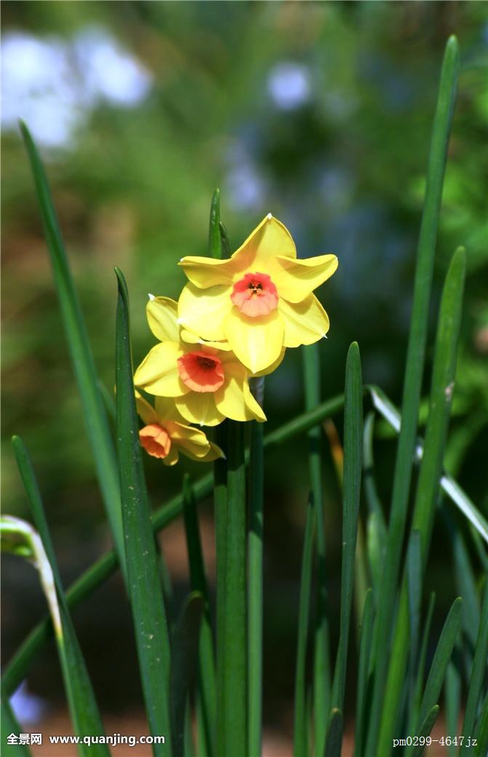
Relative to the camera, the cluster of daffodil flower sits at a depth of 32.5 centimeters.
From where the picture was taken, point (210, 415) is about 33.4 centimeters away.
The depth at the orange trumpet center located at (254, 294) is 32.8 centimeters.
The yellow petal located at (254, 338) lies at roughly 32.1 centimeters from the camera.
The photo places point (404, 646) at a depth of 37.7 centimeters.
Straight-line distance, the yellow petal located at (254, 338) to the cluster of daffodil flower located at (225, 338): 0.9 centimeters.
Measured from the camera, point (409, 432) is 37.5 centimeters away.
The segment joining the orange trumpet center located at (254, 294) and point (404, 646) has a length of 13.2 centimeters.
